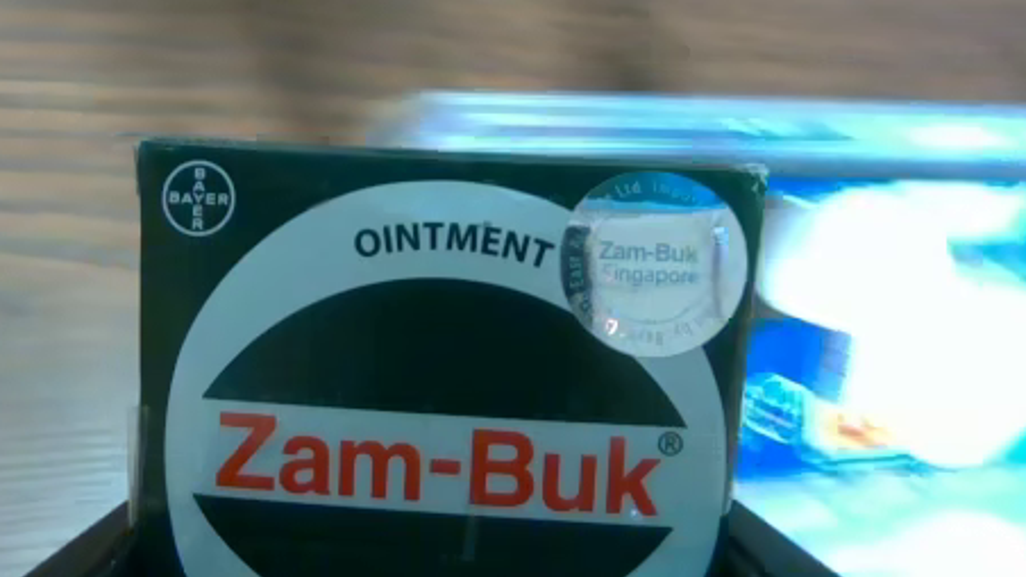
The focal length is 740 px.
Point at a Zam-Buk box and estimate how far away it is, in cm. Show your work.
Pixel: (443, 323)
Opposite edges: (142, 401), (739, 406)
Size in the image = sqrt((739 - 142)**2 + (406 - 401)**2) = 597 px
Actual size ~ 5.7 cm
Depth = focal length * actual size / size in the image = 740 * 5.7 / 597 = 7.1 cm
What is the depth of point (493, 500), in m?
0.070
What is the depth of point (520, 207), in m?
0.068
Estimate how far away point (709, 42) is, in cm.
27.9
